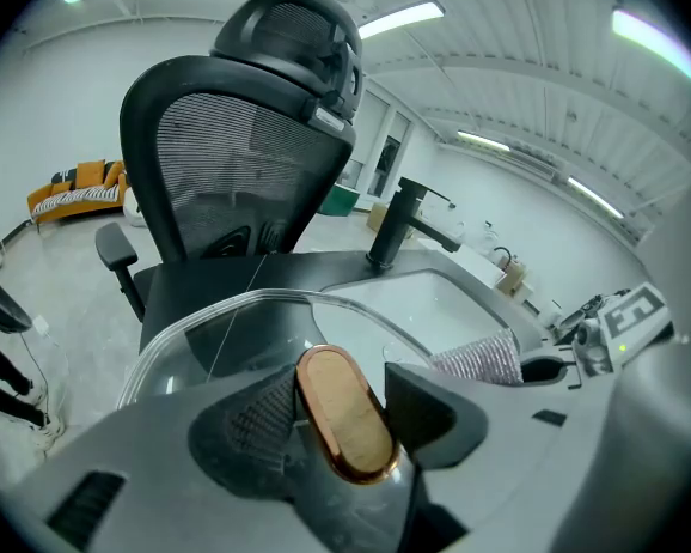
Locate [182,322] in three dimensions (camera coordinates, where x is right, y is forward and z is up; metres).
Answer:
(-0.157, 0.135, -0.044)

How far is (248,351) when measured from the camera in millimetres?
150

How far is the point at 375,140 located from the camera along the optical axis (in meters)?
3.478

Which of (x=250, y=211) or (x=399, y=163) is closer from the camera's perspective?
(x=250, y=211)

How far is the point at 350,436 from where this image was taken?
66 mm

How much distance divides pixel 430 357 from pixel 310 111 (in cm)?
36.6

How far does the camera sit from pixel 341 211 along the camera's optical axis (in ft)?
11.083

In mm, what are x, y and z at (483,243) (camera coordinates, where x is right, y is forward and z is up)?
(3322, 3724, 796)

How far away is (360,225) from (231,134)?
3244mm

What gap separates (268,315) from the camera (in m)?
0.190

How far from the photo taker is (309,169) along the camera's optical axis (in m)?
0.383

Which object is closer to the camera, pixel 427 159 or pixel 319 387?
pixel 319 387

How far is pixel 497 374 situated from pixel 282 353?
217 mm

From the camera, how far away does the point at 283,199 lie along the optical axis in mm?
409

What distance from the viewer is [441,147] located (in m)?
4.064

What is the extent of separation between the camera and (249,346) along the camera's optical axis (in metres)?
0.154

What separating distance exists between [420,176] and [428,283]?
5.288 m

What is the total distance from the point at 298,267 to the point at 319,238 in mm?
2103

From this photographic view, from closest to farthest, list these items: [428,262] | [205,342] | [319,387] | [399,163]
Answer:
[319,387] → [205,342] → [428,262] → [399,163]

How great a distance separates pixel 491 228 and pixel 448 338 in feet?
15.654

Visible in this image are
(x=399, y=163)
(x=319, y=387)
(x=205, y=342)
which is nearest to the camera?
(x=319, y=387)

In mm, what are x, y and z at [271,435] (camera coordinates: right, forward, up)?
(-33, 62, -72)

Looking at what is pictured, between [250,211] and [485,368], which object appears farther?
[250,211]
